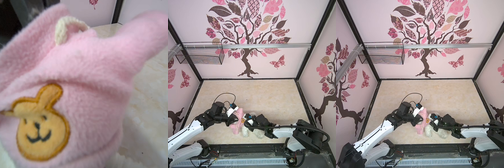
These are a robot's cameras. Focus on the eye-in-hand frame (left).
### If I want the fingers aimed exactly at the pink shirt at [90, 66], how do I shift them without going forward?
0.8 cm right and 7.2 cm up

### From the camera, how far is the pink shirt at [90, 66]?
4.7 cm

